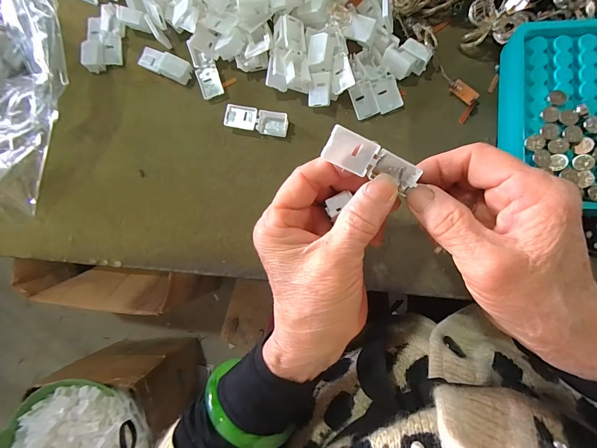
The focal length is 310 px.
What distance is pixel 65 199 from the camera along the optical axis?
0.995 feet

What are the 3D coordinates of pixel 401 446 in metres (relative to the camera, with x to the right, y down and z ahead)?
(0.061, 0.132, 0.183)

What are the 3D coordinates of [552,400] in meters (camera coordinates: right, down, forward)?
(0.195, 0.135, 0.236)

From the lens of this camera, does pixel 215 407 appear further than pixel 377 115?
No

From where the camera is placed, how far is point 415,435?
184 mm

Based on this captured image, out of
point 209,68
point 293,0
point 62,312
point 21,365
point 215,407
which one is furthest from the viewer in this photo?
point 62,312

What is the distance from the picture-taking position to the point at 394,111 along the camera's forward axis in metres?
0.27

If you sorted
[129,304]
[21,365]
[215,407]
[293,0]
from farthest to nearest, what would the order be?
[21,365]
[129,304]
[293,0]
[215,407]

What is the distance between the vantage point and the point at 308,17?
258mm

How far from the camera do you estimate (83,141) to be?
0.30m

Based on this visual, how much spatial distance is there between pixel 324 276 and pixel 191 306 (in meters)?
1.01

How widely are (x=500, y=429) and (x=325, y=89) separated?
0.26m

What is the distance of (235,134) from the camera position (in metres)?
0.28

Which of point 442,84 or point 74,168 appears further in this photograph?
point 74,168

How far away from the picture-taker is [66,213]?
302mm

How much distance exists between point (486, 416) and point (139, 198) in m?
0.31

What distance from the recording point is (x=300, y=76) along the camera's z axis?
0.871ft

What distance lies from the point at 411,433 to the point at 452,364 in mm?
87

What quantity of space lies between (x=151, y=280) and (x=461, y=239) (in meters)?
0.81

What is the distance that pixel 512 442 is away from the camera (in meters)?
0.16

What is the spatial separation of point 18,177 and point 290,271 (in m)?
0.30

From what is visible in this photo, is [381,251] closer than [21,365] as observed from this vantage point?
Yes

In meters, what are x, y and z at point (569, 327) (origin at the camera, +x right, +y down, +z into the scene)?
(0.123, 0.047, 0.139)
